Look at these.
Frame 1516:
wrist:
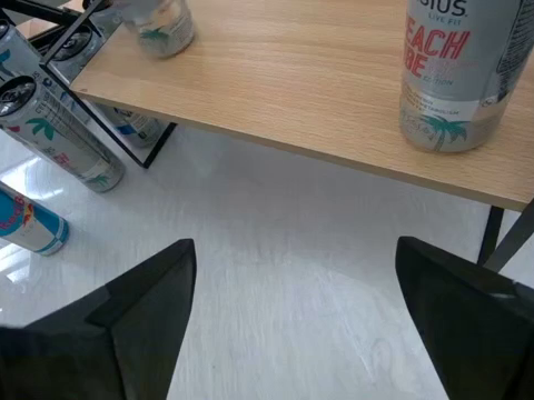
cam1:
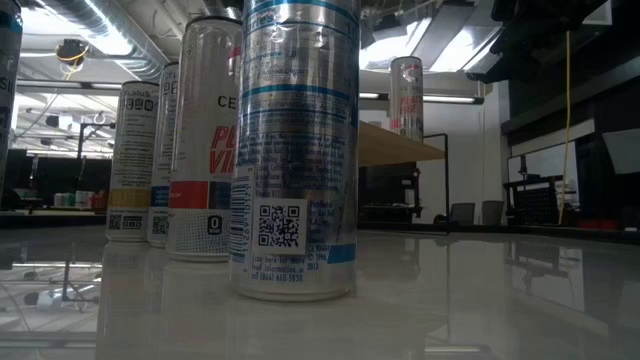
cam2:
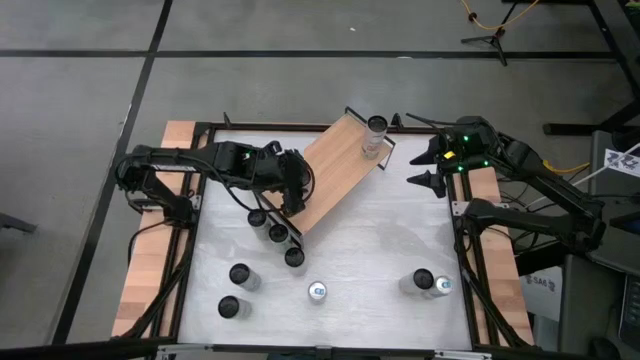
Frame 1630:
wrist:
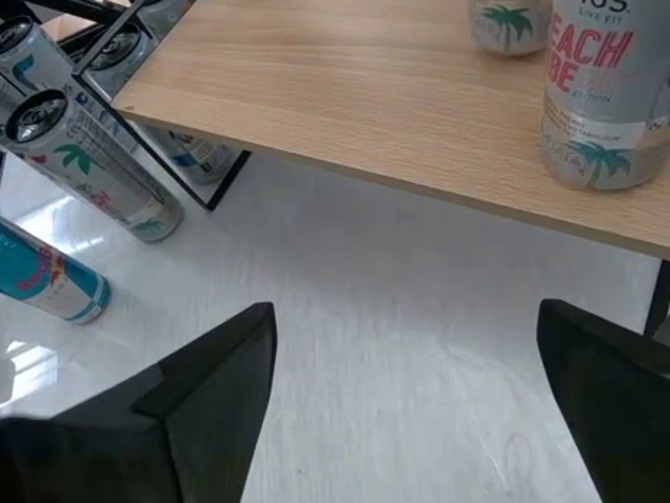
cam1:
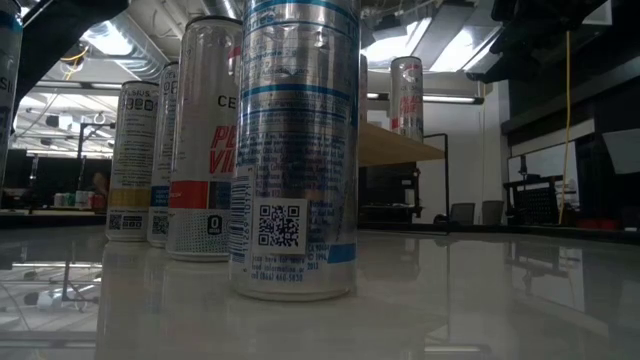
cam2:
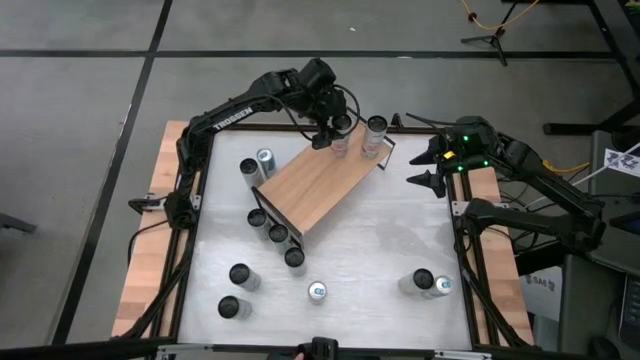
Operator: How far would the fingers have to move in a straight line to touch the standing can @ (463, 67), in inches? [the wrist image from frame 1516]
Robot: The gap between the jaw tips and the standing can @ (463, 67) is about 4.9 inches.
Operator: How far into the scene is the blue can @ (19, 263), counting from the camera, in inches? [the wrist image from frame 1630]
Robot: The blue can @ (19, 263) sits 14.5 inches from the camera.
